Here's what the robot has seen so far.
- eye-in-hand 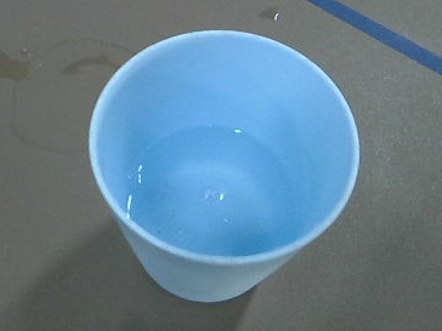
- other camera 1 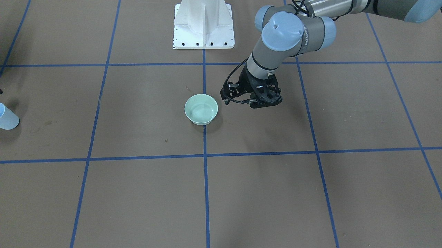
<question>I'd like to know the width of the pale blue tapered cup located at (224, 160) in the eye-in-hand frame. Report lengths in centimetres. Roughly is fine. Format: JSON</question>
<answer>{"answer_cm": 8}</answer>
